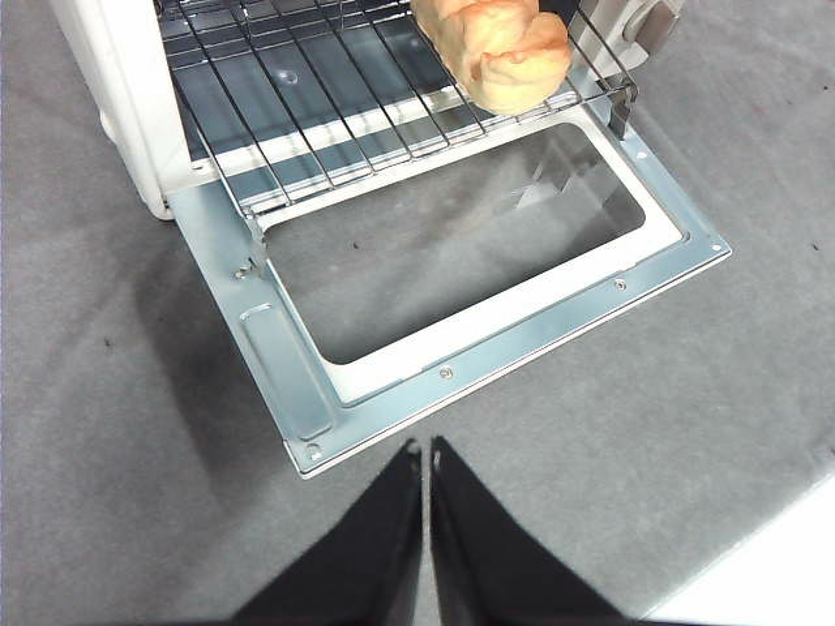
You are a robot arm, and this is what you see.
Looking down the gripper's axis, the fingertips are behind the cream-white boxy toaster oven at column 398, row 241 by 0.251m.
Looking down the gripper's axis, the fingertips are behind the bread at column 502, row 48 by 0.212m.
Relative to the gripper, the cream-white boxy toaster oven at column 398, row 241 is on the left.
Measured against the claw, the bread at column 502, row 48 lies right.
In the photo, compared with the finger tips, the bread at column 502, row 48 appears higher.
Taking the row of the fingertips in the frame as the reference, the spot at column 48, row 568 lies below it.
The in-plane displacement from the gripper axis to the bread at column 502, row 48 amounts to 0.038m to the right and 0.092m up.
